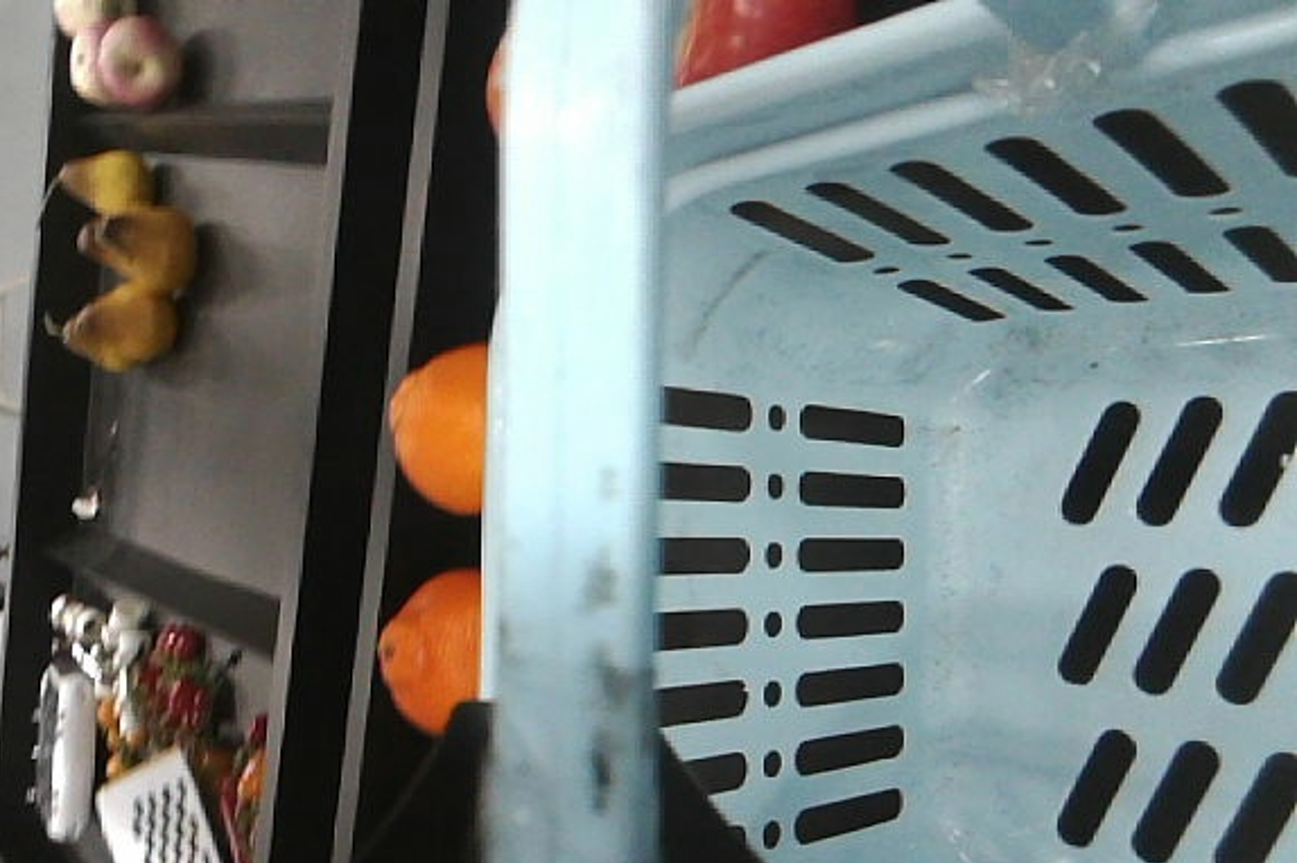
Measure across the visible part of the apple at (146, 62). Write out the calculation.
Real span ≈ 7.7 cm
Endpoints: (98, 62), (181, 62)
Span in the image = 181 - 98 = 83 px
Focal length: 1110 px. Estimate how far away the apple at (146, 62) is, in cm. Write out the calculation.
Depth = focal length * real span / span in the image = 1110 * 7.7 / 83 = 103.0 cm
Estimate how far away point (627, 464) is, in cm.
8.4
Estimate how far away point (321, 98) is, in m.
0.87
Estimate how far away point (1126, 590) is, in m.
0.29
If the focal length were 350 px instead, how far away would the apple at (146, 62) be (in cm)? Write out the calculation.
Depth = focal length * real span / span in the image = 350 * 7.7 / 83 = 32.5 cm
